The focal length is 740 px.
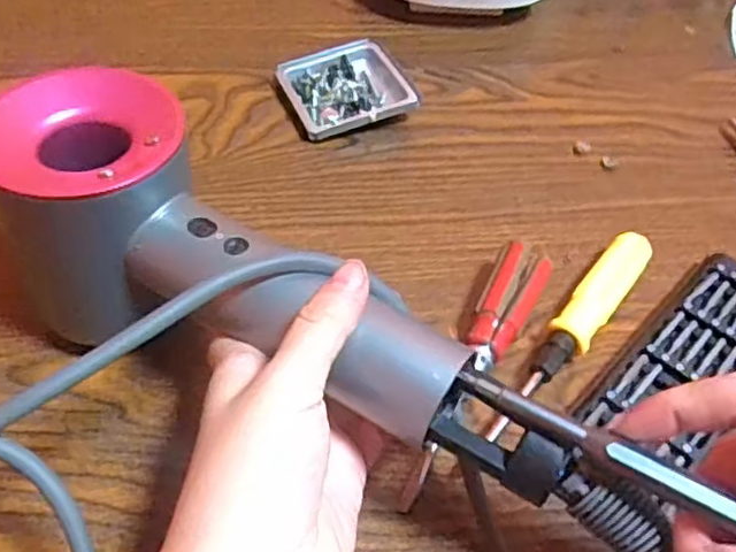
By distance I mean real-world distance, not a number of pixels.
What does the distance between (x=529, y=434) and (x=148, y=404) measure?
0.533ft

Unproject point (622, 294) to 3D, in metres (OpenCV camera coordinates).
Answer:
(0.121, 0.009, 0.360)

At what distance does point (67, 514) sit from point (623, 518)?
0.17 m

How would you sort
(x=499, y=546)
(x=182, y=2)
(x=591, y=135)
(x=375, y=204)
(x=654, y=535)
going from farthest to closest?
(x=182, y=2)
(x=591, y=135)
(x=375, y=204)
(x=499, y=546)
(x=654, y=535)

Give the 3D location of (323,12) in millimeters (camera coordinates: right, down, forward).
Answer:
(-31, -186, 521)

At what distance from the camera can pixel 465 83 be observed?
48.0 centimetres

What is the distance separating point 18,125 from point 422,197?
0.701 ft

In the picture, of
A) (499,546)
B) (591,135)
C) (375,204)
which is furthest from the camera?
(591,135)

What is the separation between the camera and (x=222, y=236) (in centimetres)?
26.4

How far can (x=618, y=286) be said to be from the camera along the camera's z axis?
14.15 inches

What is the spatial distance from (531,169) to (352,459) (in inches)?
9.26

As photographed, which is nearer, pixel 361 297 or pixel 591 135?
pixel 361 297

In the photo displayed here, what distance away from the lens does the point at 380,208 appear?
0.40 metres

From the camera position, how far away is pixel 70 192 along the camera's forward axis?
251 millimetres

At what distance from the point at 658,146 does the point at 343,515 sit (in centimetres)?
32.3

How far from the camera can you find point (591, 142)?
0.45 meters

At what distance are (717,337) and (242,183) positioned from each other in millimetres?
246

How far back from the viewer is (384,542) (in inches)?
11.04

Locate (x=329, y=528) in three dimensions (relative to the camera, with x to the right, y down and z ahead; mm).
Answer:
(-12, 76, 223)

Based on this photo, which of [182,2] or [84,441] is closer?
[84,441]

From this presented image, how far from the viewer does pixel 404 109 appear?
439mm

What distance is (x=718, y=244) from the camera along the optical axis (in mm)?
403
